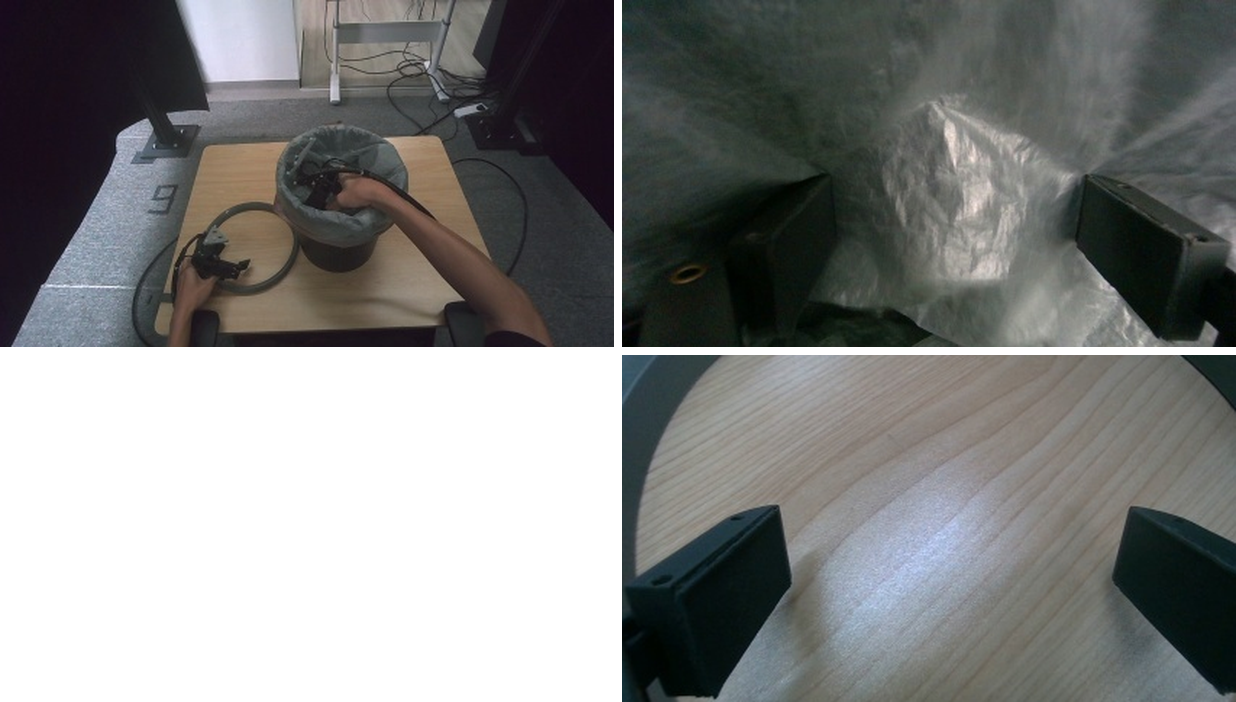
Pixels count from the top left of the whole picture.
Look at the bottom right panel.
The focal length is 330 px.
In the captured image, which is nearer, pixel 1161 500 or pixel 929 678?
pixel 929 678

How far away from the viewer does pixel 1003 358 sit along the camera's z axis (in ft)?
0.47

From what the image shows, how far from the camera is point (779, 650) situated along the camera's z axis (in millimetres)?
93

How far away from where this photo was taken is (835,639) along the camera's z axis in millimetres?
95

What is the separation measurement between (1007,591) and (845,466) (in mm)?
70

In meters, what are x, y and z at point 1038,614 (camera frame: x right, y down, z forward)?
(0.033, 0.026, 0.099)

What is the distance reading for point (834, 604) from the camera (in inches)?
3.89

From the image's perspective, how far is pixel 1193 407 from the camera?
0.13m

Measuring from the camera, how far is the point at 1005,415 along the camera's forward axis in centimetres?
12.9

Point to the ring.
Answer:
(626, 441)

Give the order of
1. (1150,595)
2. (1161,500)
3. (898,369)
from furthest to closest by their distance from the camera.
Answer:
(898,369) > (1161,500) > (1150,595)

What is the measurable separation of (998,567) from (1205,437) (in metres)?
0.10

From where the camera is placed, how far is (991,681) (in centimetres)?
9.2

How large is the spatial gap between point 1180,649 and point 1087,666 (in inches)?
1.10

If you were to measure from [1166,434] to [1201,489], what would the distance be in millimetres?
25

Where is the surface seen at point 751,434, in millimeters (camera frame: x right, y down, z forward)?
(-66, -35, 123)

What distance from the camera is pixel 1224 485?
0.390ft

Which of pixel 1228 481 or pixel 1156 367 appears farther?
pixel 1156 367
